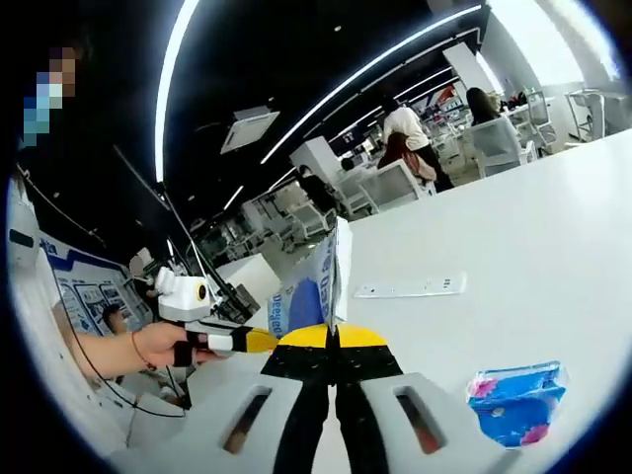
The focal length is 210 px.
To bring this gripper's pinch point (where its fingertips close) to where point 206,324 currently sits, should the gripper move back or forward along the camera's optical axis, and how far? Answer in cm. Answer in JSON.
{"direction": "forward", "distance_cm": 10.5}

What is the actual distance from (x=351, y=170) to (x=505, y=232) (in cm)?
298.7

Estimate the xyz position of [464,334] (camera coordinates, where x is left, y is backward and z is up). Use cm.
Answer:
(-21.6, -24.6, -16.6)

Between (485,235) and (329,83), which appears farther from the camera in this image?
(329,83)

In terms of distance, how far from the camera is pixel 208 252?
4675 millimetres

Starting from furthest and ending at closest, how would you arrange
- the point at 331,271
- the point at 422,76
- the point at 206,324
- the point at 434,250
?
1. the point at 422,76
2. the point at 434,250
3. the point at 206,324
4. the point at 331,271

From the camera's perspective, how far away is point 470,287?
31.9cm

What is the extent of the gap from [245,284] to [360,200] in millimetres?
1990

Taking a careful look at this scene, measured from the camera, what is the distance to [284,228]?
5.10 meters

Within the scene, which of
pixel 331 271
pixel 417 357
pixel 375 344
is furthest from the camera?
pixel 417 357

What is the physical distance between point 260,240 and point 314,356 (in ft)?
17.92

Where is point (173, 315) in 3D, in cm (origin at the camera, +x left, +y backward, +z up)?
(20.5, -20.0, -11.4)

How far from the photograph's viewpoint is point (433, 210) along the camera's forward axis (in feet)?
2.38

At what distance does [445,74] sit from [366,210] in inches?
190.73

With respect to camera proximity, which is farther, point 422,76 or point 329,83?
point 422,76

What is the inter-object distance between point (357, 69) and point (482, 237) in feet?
13.83

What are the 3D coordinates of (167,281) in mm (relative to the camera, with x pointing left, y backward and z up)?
(216, -211, -70)

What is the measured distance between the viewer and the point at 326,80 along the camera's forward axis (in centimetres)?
327.9

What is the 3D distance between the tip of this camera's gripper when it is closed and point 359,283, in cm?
47.3

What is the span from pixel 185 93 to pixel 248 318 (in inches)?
102.80

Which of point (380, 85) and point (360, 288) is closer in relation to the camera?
point (360, 288)

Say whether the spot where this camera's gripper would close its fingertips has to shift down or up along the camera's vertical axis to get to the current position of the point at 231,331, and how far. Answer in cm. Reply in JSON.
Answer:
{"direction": "down", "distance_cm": 8.0}

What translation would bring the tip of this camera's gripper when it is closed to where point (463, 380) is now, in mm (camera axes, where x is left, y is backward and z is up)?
(-172, -51, -149)

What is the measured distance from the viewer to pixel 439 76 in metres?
3.96

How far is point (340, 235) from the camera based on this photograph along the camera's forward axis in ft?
0.41

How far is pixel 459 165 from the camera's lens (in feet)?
11.37

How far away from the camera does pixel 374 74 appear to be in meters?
4.02
